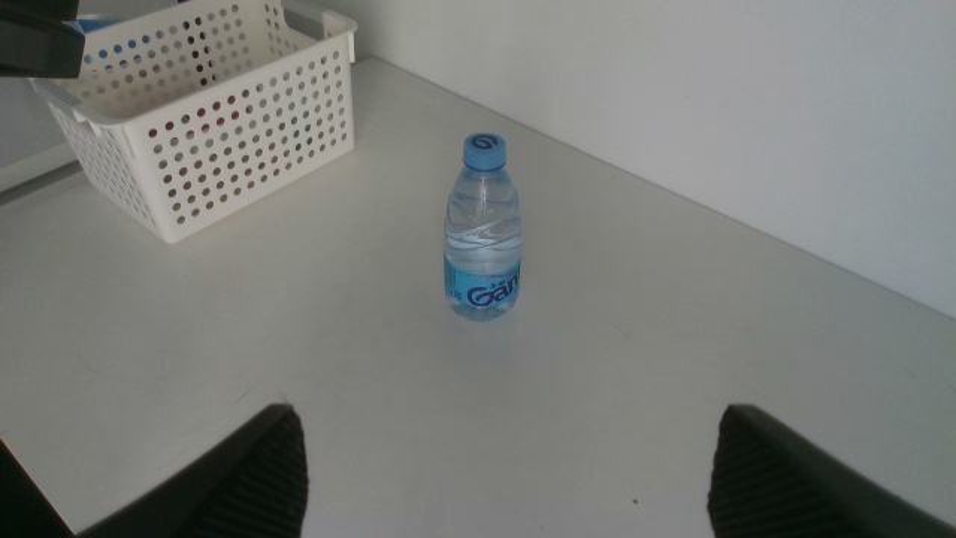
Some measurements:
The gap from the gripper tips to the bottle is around 39.7 centimetres.
